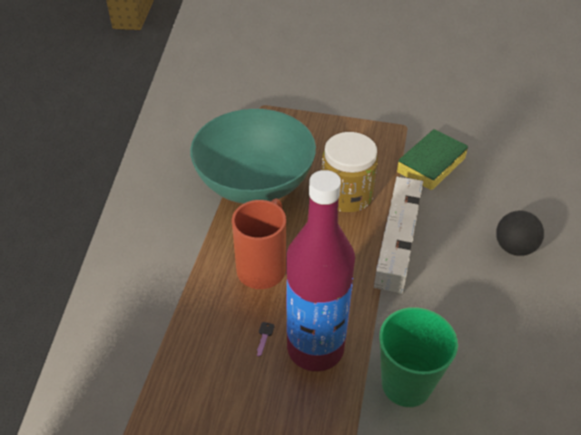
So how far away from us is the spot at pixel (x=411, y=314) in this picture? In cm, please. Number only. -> 78.8
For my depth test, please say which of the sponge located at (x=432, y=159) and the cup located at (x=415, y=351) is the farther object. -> sponge
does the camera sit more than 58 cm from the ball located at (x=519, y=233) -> yep
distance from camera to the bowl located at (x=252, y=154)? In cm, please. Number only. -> 111.0
